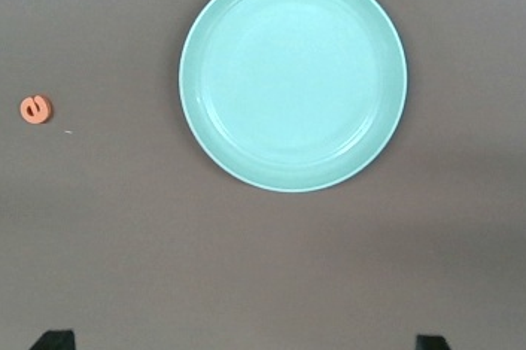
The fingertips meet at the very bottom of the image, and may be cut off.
Measured at the fingertips, my distance to the green plate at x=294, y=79 is 37.6 centimeters.
